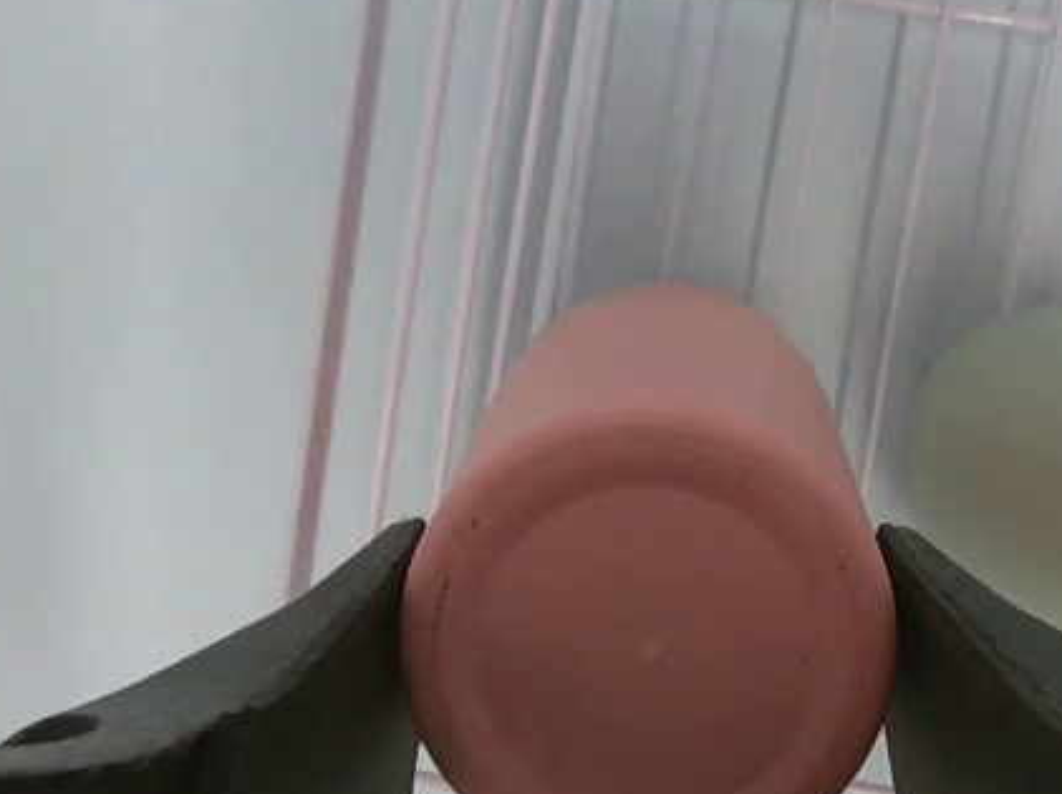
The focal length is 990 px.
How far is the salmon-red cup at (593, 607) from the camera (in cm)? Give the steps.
Real size ≈ 5.8 cm
Edges: (408, 672), (863, 514)
Apparent size = √((863 - 408)² + (672 - 514)²) = 482 px
Distance from the camera = focal length · real size / apparent size = 990 · 5.8 / 482 = 11.9 cm
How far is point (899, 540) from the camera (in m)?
0.134
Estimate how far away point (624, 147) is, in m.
0.282
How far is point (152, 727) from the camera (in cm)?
7.5
